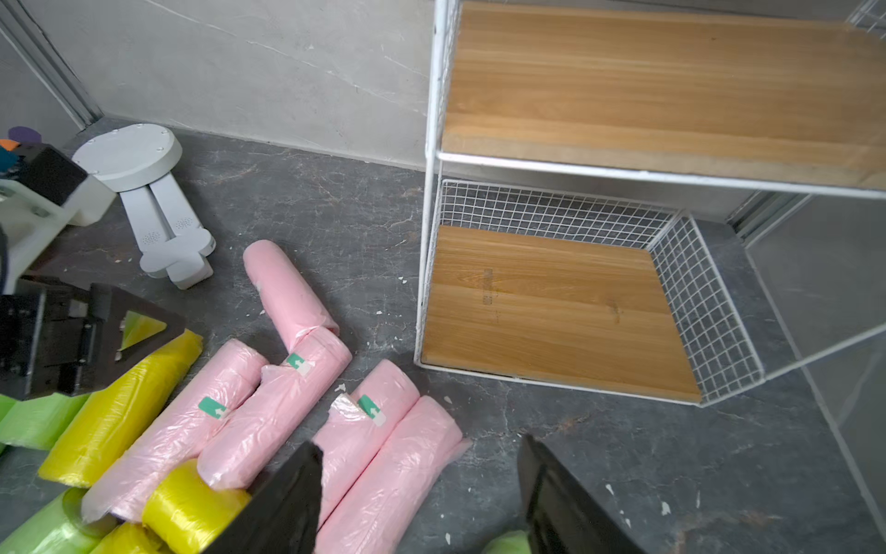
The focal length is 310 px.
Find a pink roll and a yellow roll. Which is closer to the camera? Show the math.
Pink roll: pixel (223, 383), depth ≈ 27.4 cm
Yellow roll: pixel (189, 512), depth ≈ 22.0 cm
Compare the depths: 22.0 < 27.4
Closer: yellow roll
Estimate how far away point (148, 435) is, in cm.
25.0
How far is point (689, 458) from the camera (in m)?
0.295
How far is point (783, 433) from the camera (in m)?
0.311
